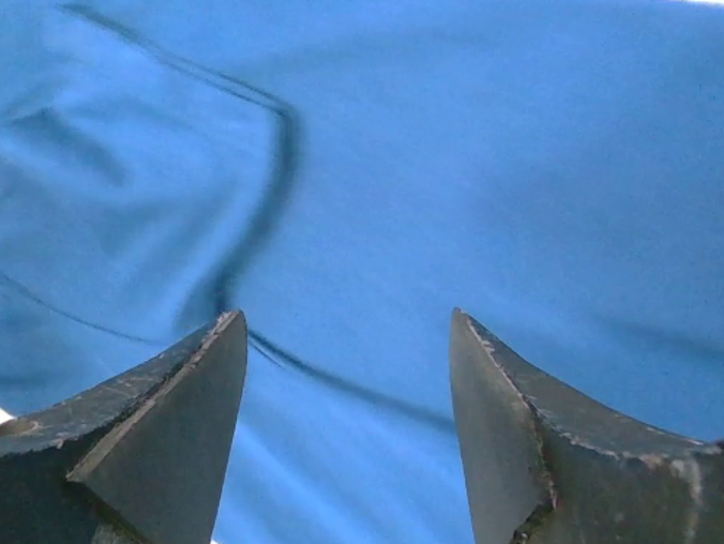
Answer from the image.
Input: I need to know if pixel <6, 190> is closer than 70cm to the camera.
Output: yes
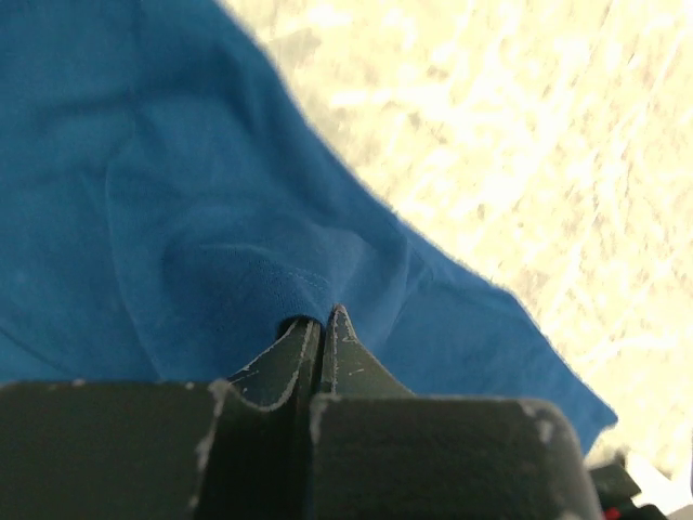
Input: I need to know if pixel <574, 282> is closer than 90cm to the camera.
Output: yes
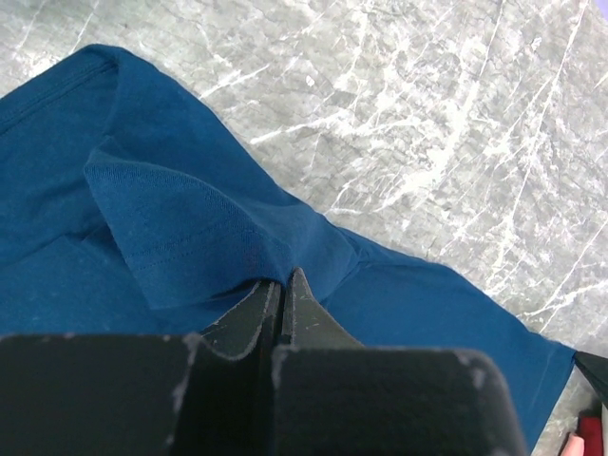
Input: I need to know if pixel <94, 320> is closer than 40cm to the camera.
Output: yes
